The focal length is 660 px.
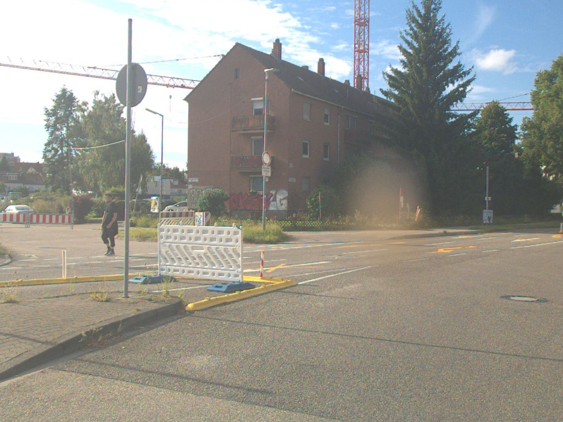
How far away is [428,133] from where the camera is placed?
52051 millimetres

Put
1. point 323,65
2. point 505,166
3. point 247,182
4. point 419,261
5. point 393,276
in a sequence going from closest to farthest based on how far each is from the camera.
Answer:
1. point 393,276
2. point 419,261
3. point 247,182
4. point 323,65
5. point 505,166

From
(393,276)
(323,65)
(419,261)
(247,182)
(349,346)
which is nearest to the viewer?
(349,346)

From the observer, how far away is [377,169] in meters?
49.6

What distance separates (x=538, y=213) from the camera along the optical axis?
2965 inches

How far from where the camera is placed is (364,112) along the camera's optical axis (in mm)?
59146

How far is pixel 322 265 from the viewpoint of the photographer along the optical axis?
1684 cm

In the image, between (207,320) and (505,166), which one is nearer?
(207,320)

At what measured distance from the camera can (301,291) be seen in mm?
11619

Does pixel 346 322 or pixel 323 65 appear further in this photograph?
pixel 323 65

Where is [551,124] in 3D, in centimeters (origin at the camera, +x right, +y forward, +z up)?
(2369, 5655, 727)

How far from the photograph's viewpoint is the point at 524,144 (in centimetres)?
5919

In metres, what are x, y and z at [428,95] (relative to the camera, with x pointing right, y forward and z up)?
(11.78, 52.24, 8.83)

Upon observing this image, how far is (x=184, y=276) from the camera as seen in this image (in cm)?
1275

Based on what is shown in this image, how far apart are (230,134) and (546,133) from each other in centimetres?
2936

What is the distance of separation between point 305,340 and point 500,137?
6878 centimetres

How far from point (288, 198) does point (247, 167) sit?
3.75 m

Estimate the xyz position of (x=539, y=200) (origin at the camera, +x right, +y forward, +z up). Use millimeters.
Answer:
(29626, 74256, 1201)

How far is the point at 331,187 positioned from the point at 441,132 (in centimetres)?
982

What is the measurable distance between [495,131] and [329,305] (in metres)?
66.5

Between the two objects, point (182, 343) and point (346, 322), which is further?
point (346, 322)

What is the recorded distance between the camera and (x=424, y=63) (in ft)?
175

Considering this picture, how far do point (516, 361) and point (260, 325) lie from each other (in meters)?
3.17
